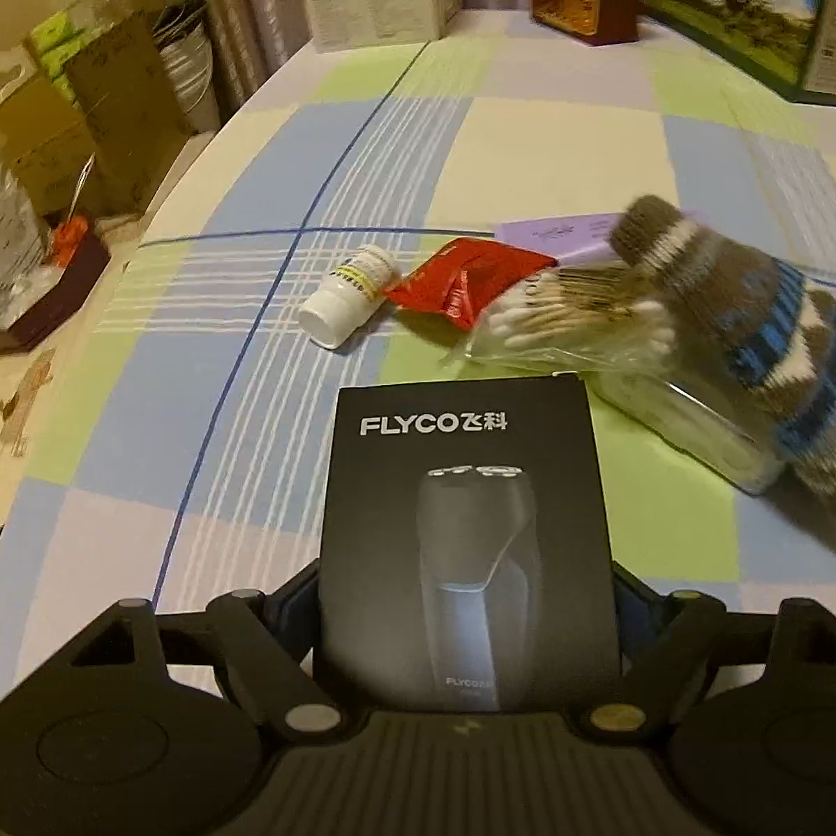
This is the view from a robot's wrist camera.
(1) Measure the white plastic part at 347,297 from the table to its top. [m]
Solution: I'd say 0.023 meters.
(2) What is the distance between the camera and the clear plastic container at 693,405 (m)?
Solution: Maybe 0.173 meters.
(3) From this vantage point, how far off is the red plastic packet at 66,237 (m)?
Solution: That's 0.639 meters.
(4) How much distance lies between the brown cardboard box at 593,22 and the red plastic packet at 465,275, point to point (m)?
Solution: Roughly 0.399 meters in a straight line.
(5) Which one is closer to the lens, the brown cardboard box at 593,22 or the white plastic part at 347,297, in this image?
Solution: The white plastic part is the nearer one.
